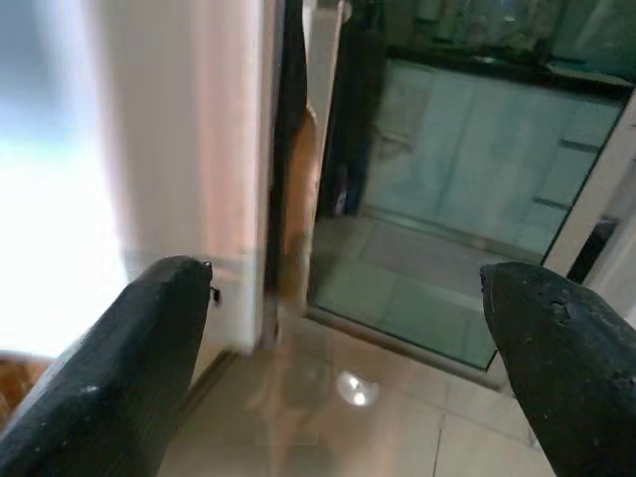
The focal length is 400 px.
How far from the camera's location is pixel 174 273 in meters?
0.080

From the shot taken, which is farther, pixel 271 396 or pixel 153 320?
pixel 271 396

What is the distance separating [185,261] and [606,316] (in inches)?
3.22

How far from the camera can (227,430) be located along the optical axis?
0.870 metres

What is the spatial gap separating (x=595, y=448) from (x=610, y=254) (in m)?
1.022

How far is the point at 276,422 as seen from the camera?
0.892m

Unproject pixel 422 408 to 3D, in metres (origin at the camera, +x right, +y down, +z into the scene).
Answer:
(0.246, 0.416, 0.955)

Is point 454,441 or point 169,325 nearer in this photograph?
point 169,325

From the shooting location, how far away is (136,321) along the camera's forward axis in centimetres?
6.5

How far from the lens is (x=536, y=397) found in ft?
0.250

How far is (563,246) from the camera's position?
3.328ft

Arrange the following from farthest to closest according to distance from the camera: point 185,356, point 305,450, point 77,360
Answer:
point 305,450
point 185,356
point 77,360

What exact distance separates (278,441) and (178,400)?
2.915 feet

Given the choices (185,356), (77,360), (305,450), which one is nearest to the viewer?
(77,360)

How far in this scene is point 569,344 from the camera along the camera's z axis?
0.222ft

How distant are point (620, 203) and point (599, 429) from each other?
1045mm

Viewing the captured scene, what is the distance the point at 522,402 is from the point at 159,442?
0.227 feet

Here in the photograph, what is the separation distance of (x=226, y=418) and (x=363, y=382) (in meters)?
0.338

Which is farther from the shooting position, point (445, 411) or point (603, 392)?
point (445, 411)

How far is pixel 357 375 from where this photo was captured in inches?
39.98

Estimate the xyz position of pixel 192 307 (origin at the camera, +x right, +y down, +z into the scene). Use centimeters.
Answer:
(-2.7, 1.6, 8.7)

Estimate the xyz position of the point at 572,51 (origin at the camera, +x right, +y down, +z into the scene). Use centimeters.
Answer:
(57.5, -41.5, 91.2)

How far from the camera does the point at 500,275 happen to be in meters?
0.088
